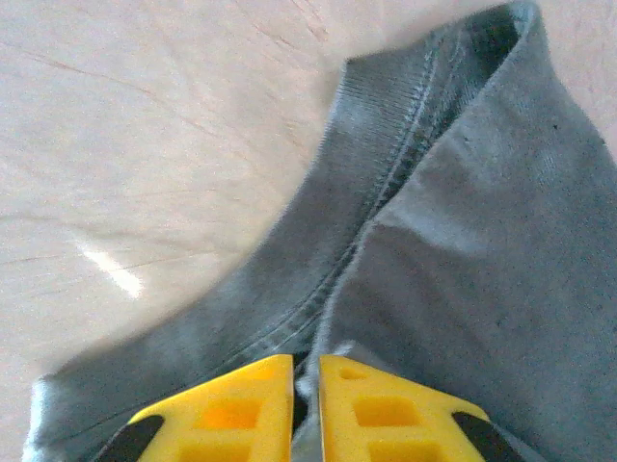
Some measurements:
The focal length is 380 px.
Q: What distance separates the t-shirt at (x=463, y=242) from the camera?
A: 0.129 meters
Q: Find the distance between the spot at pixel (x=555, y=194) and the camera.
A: 0.130 meters
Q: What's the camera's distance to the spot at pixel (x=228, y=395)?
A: 0.071 meters
